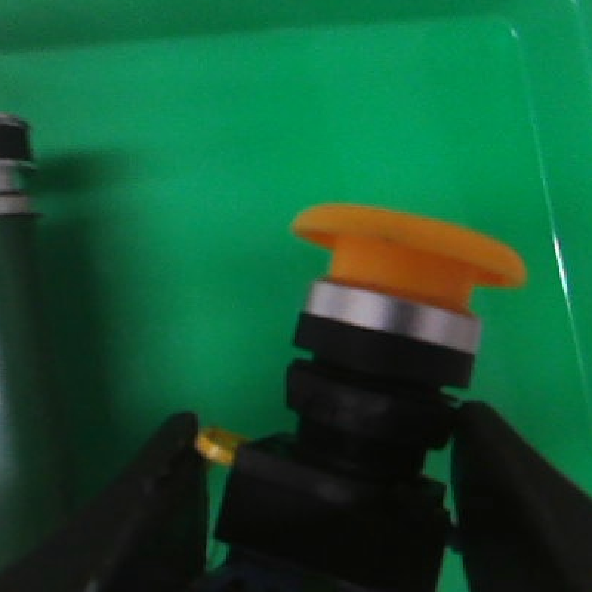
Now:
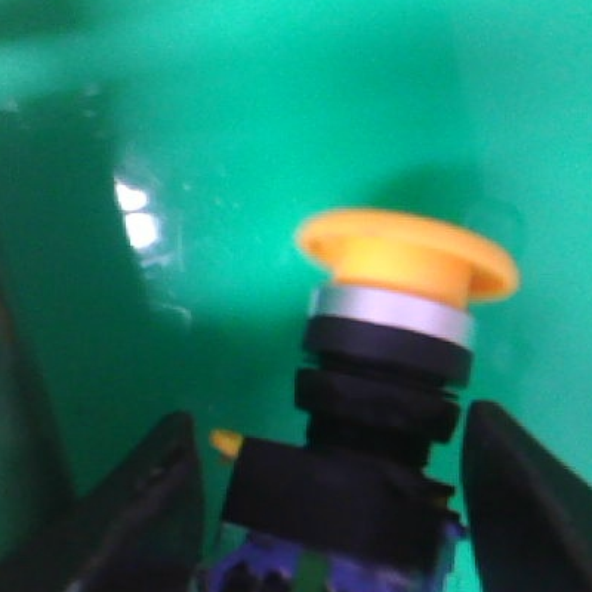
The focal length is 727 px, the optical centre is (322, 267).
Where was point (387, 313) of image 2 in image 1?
moved
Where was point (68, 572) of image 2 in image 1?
on the gripper
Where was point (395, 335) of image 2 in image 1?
moved
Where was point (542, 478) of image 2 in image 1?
on the gripper
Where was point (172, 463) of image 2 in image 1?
on the gripper
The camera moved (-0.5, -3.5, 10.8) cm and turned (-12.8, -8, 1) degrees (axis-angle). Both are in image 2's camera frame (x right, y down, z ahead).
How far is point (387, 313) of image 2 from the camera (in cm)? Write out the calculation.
In image 1: it moved, so can't triangulate
Depth by eye ≈ 10.6 cm
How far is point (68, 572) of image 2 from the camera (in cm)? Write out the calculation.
In image 1: it moves with the camera, so can't triangulate
Depth by eye ≈ 7.2 cm
